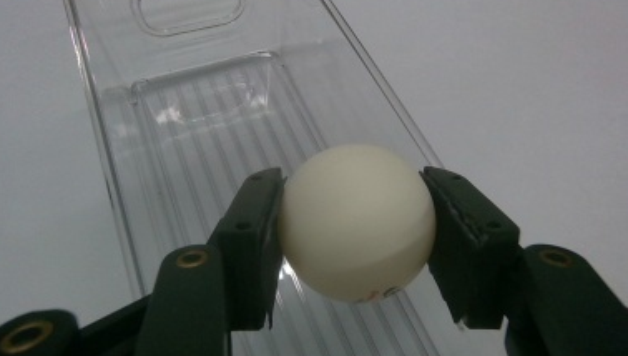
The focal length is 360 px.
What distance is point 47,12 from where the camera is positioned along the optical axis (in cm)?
22.7

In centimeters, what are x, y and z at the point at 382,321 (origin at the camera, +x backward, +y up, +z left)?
(-16.8, -6.7, -3.2)

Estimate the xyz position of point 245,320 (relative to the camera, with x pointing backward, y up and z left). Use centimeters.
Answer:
(-7.5, -2.9, 1.4)

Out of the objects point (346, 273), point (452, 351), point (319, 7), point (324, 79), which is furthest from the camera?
point (319, 7)

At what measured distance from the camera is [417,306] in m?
0.172

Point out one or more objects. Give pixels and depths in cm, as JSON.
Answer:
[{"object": "white ball", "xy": [356, 223], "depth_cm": 7.8}]

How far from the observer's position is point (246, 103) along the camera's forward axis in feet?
0.699

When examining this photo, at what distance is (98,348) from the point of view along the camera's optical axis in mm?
61

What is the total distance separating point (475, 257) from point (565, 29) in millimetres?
300

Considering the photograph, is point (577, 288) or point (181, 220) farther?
point (181, 220)

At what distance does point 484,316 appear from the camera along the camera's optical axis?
7.3 centimetres

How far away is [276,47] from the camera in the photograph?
0.238 metres

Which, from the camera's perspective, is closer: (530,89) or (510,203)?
(510,203)

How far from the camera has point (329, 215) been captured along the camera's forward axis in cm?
8.0

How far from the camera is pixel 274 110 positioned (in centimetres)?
21.3

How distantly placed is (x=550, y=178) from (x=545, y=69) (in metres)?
0.093

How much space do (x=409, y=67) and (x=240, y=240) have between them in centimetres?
20.7

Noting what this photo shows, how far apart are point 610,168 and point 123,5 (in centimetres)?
29.1
